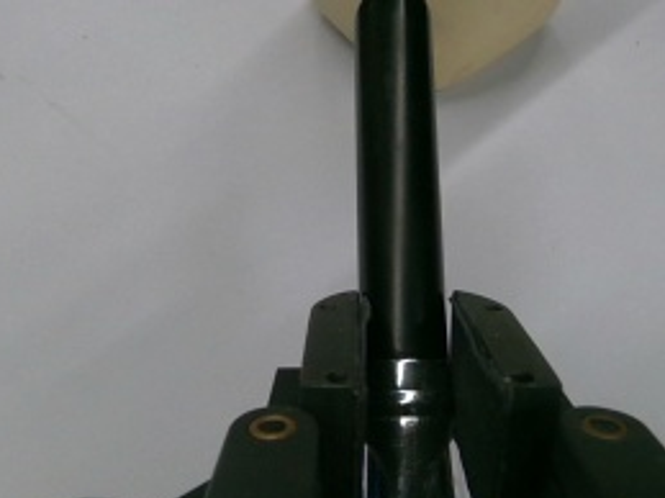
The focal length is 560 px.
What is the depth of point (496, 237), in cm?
19.3
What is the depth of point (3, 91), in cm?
21.7
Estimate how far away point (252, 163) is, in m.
0.204
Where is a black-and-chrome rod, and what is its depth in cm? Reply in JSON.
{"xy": [412, 494], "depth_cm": 8.1}
